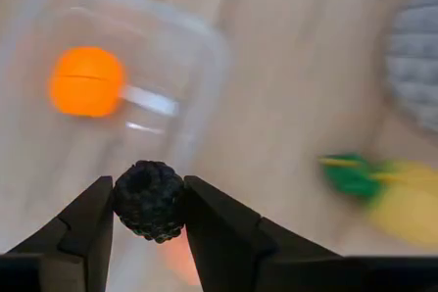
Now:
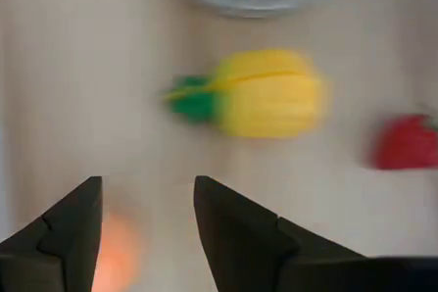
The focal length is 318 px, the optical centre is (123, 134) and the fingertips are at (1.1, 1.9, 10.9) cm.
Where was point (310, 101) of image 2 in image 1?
out of view
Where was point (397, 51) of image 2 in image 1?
out of view
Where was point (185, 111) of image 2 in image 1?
[335, 179]
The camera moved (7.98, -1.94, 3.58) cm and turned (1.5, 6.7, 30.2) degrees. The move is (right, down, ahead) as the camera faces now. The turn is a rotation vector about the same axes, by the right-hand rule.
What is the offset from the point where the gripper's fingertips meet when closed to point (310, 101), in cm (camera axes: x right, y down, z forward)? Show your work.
Same point in image 1: out of view, so can't triangulate
Estimated depth: about 15.5 cm
Right of the camera = (x - centre x) * depth / focal length = (310 - 123) * 15.5 / 318 = 9.1 cm
Down from the camera = (y - centre y) * depth / focal length = (101 - 134) * 15.5 / 318 = -1.6 cm
From the fingertips = (right, down, depth) - fingertips = (9.1, -1.6, 15.5) - (1.1, 1.9, 10.9) = (8.0, -3.5, 4.6) cm
If I closed now, would that point be between the fingertips? no
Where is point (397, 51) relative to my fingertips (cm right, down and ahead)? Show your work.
Same point in image 1: out of view, so can't triangulate
Estimated depth: about 19.6 cm
Right of the camera: about 17.1 cm
Down from the camera: about -5.2 cm
From the fingertips = (right, down, depth) - fingertips = (17.1, -5.2, 19.6) - (1.1, 1.9, 10.9) = (16.0, -7.1, 8.7) cm
If I closed now, would that point be between the fingertips? no
